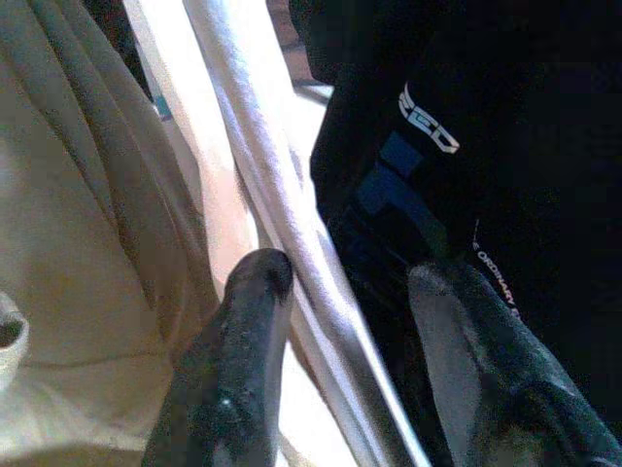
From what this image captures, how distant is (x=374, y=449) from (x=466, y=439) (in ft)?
0.169

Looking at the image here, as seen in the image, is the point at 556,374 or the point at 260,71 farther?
the point at 260,71

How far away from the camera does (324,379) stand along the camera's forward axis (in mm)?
116

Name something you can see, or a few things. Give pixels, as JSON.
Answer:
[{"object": "black printed shirt", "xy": [456, 147]}]

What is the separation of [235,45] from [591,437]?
0.093m

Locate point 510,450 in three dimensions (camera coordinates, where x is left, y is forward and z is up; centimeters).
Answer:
(-3.0, 5.9, -3.3)

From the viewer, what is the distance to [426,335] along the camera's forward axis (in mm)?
94

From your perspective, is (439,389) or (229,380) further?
(439,389)

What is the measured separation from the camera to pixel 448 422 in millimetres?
78

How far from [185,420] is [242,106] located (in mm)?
66

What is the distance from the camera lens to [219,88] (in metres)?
0.092

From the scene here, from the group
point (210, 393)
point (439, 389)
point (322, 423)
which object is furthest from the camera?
point (322, 423)

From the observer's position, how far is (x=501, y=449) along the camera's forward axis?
2.39 inches

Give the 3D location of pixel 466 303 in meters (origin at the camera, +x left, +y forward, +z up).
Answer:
(-0.029, 0.076, -0.014)

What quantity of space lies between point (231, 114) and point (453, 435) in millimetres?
83

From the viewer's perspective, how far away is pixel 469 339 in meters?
0.070

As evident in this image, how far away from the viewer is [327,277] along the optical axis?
0.103 meters

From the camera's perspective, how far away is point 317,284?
10.3 cm
